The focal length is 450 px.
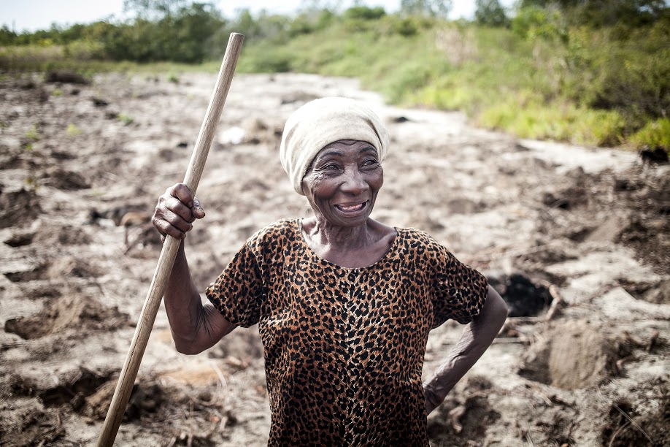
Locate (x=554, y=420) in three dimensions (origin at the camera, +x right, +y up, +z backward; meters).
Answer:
(1.14, -1.02, -2.31)

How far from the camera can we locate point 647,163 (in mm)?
5637

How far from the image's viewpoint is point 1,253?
3891 millimetres

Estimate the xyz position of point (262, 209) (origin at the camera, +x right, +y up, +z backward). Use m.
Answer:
(-0.88, 0.16, -5.38)

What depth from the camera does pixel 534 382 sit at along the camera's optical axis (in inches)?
103

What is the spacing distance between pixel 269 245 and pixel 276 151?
6.52 metres

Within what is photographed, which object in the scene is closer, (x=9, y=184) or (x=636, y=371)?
(x=636, y=371)

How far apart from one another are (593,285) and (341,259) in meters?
3.03

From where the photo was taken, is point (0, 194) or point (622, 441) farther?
point (0, 194)

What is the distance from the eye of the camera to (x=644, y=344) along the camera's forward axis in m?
2.74

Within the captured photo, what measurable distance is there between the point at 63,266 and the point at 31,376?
1504 millimetres

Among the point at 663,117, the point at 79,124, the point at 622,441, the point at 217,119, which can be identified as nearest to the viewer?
the point at 217,119

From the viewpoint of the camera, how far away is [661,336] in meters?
2.83

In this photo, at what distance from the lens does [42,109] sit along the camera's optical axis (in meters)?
9.56

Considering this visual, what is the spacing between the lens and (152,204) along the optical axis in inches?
213

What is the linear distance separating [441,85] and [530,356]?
10625mm

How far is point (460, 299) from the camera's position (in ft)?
4.67

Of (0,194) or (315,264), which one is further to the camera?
(0,194)

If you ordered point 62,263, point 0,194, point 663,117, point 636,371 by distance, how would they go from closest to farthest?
point 636,371 < point 62,263 < point 0,194 < point 663,117

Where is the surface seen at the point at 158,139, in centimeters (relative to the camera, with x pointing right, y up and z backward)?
(-319, 153, -808)

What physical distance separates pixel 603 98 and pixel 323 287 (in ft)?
27.9

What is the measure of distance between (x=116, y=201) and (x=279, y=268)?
4.85 metres

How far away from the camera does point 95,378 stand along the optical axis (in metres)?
2.51
